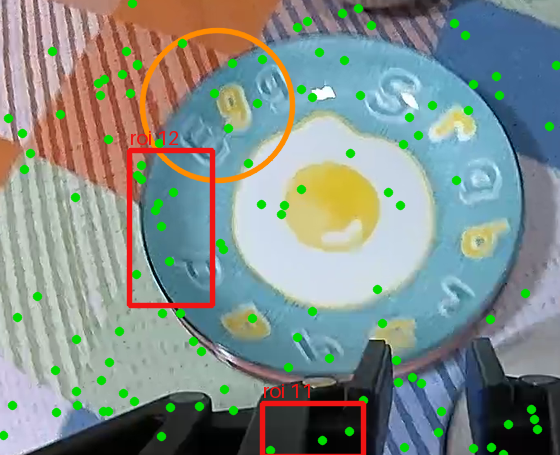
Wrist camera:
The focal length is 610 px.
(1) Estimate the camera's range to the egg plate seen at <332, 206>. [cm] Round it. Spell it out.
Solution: Thirty-three centimetres.
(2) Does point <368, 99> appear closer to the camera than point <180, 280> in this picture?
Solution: No.
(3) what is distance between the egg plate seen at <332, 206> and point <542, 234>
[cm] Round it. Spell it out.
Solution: Thirteen centimetres.
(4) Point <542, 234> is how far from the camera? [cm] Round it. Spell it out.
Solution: Thirty-four centimetres.
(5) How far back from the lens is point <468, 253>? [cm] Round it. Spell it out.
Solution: Thirty-one centimetres.
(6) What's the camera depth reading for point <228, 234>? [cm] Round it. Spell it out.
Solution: Thirty-three centimetres.
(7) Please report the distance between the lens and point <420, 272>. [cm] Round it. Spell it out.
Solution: Thirty-one centimetres.
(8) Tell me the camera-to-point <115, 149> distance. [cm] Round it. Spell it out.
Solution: Thirty-nine centimetres.
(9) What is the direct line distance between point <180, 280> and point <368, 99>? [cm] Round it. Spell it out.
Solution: Fifteen centimetres.
